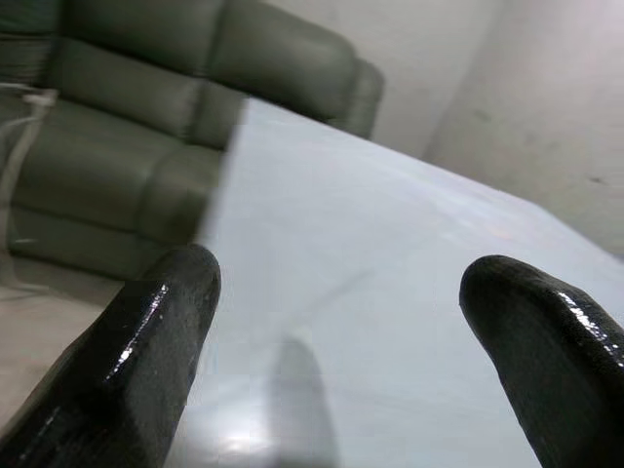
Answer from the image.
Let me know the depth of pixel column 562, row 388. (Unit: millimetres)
Approximately 67 mm.
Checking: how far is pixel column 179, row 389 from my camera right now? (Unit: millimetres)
Pixel column 179, row 389 sits about 77 mm away.
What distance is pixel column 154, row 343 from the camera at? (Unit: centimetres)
6.3 cm.
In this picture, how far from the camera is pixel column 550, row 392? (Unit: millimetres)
I'd estimate 70 mm.
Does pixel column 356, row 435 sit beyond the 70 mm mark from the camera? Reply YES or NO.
YES.
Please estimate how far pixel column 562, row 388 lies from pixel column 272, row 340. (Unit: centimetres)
Looks like 12.9 cm.
